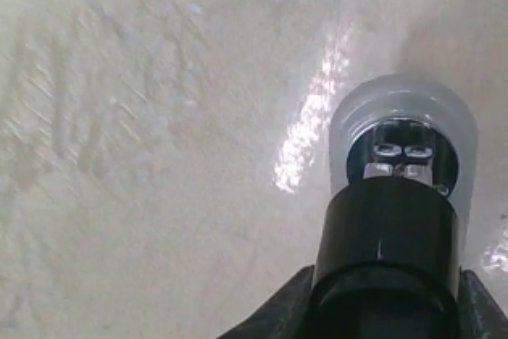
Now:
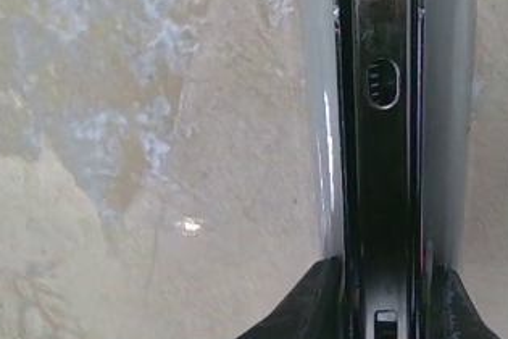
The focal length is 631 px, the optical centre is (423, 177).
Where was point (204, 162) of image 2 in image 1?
out of view
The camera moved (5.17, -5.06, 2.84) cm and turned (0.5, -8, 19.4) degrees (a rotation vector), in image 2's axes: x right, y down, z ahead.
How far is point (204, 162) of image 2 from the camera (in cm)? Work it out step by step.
Match in image 1: out of view, so can't triangulate
Depth by eye ≈ 15.5 cm
